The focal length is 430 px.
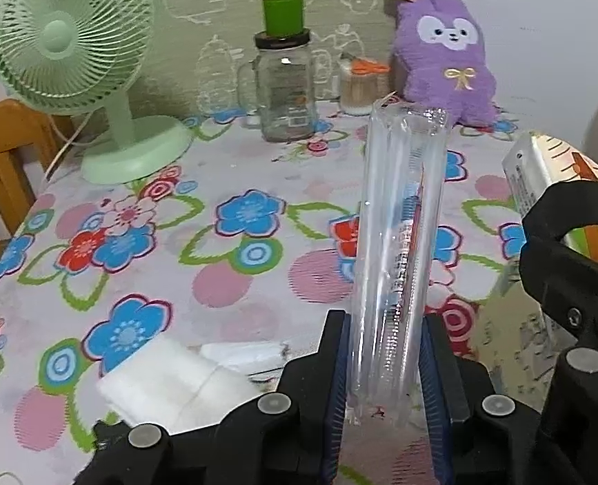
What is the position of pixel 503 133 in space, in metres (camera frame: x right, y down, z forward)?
(0.282, -0.152, 0.527)

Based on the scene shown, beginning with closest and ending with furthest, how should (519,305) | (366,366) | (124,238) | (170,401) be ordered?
1. (366,366)
2. (519,305)
3. (170,401)
4. (124,238)

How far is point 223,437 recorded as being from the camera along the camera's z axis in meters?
0.071

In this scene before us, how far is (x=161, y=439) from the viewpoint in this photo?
7.0 centimetres

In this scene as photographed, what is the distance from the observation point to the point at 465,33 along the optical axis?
515 mm

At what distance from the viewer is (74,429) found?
26.2 cm

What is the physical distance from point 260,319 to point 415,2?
50.0 cm

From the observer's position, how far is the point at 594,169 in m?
0.118

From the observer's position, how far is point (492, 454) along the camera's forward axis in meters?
0.063

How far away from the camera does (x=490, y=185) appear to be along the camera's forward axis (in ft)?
1.425

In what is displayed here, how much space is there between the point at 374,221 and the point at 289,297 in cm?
23.3

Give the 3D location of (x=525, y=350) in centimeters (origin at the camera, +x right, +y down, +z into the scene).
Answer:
(10.8, 5.5, 18.2)

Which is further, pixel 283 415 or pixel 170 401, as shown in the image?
pixel 170 401

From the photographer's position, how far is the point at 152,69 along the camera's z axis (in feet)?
1.995

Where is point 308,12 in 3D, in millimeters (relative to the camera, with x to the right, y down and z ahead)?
(3, -344, 574)

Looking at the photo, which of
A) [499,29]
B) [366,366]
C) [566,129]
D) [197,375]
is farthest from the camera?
[566,129]

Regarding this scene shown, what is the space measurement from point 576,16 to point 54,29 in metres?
0.812

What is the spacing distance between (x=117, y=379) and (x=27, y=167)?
2.098ft

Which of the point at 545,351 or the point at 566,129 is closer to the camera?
the point at 545,351

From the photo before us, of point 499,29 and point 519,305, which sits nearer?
point 519,305

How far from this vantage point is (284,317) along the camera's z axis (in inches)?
12.93

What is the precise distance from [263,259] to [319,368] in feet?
0.963

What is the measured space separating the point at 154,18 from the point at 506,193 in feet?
1.416
